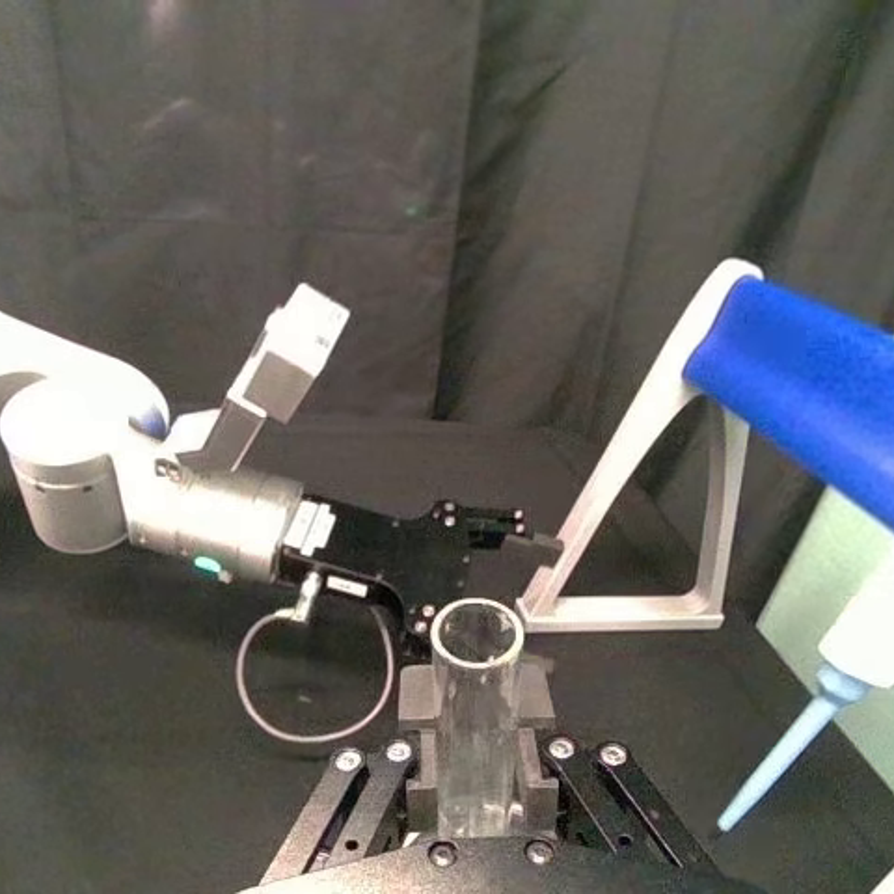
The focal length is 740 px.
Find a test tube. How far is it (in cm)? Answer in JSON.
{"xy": [475, 632], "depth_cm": 16.5}
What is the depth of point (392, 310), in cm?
79.2
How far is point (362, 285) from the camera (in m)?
0.776
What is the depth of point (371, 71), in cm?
67.9
